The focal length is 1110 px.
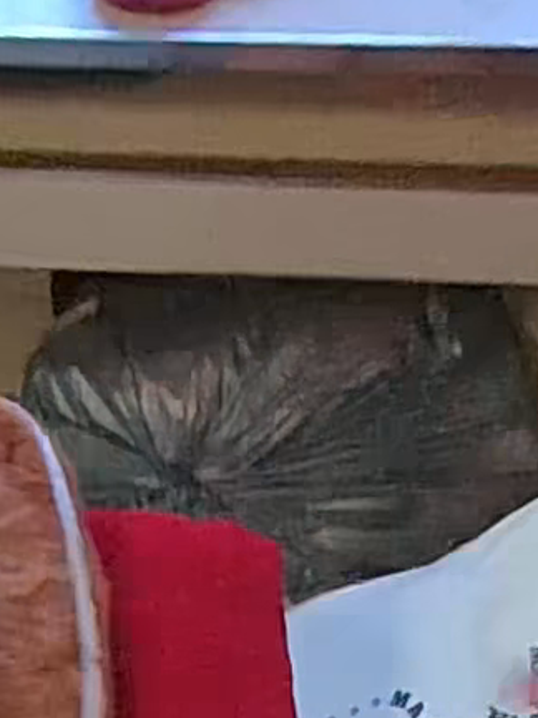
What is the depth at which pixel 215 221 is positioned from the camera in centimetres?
101.1

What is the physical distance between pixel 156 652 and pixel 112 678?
0.017 metres

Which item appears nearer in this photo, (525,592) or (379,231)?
(525,592)

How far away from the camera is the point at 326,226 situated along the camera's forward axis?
3.413 ft

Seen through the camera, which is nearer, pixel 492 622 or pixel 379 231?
pixel 492 622

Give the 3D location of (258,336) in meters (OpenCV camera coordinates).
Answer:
(-0.010, -0.018, 1.031)

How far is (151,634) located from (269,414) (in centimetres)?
72.9

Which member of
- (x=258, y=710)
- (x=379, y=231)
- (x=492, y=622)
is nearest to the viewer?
(x=258, y=710)

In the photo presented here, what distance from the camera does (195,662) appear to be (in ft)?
1.038

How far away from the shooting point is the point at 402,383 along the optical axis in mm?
1078

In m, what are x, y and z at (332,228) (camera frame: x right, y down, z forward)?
(0.057, -0.115, 1.044)

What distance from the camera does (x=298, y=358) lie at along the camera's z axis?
3.427 ft

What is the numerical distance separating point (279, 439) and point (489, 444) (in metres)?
0.210

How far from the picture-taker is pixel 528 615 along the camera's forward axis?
1.430ft

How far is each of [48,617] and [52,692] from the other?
0.019 meters

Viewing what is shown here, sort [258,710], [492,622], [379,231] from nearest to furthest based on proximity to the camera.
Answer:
[258,710]
[492,622]
[379,231]

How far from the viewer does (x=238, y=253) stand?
102.0 centimetres

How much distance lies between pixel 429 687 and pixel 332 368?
2.121 ft

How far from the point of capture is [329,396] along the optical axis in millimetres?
1057

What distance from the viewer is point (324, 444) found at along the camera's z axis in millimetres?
1059

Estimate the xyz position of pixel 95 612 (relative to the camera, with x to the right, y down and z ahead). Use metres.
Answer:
(-0.048, 0.070, 0.298)

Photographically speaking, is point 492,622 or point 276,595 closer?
point 276,595

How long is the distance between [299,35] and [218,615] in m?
0.407
